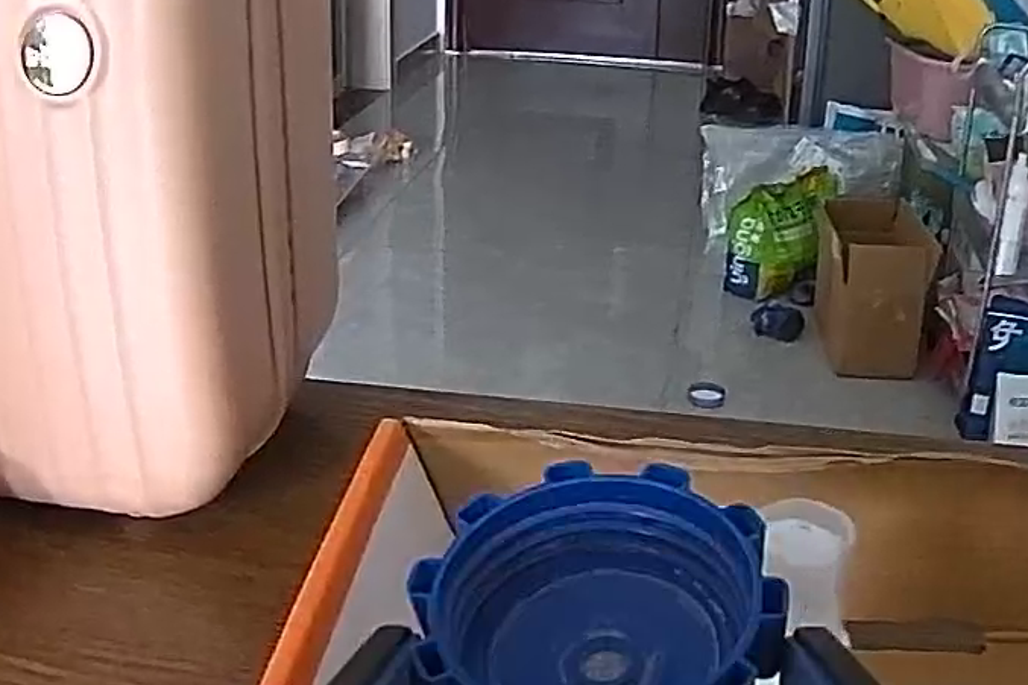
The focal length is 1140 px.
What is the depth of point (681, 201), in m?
3.101
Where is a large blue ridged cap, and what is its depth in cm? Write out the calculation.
Position in the image: (600, 621)
Edge pixels: (419, 623), (782, 636)
Size in pixels = sqrt((782 - 419)**2 + (636 - 623)**2) = 363 px
True size ~ 4.7 cm
Distance from the camera = focal length * true size / size in pixels = 1140 * 4.7 / 363 = 14.8 cm
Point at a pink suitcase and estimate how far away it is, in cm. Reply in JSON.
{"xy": [26, 66], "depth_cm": 29.8}
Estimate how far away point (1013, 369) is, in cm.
171.8
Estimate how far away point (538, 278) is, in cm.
261.0
